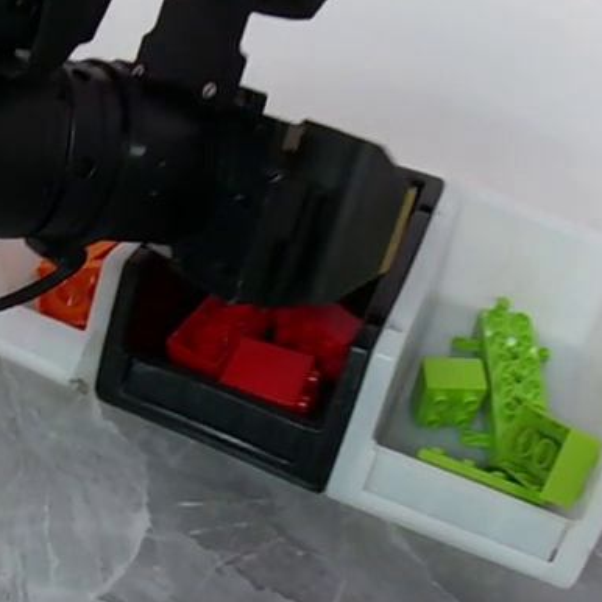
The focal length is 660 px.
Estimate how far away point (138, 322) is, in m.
0.309
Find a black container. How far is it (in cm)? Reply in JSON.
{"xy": [290, 445], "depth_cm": 28.3}
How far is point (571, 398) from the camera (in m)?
0.336
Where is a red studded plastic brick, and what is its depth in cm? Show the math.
Position in the image: (269, 373)
Opposite edges: (230, 359), (318, 389)
Size in the image = √((318 − 230)² + (389 − 359)²) = 93 px
Actual size ≈ 4.5 cm
Distance = focal length × actual size ÷ size in the image = 660 × 4.5 ÷ 93 = 31.9 cm
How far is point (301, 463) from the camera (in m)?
0.281
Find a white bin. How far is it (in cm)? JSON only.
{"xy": [573, 281], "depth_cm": 33.3}
